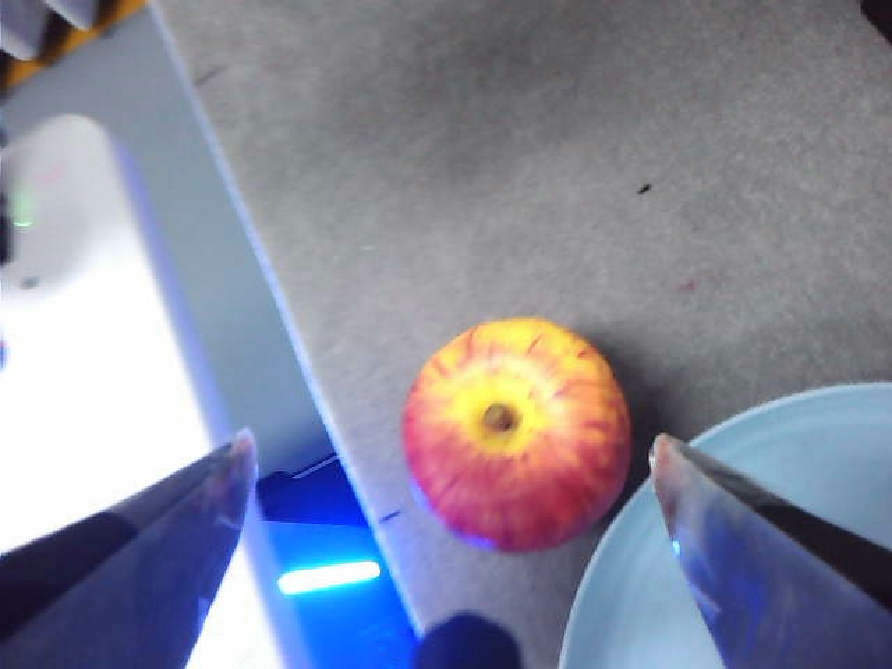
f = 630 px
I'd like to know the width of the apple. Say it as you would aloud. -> seven centimetres
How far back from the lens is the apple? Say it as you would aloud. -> eighteen centimetres
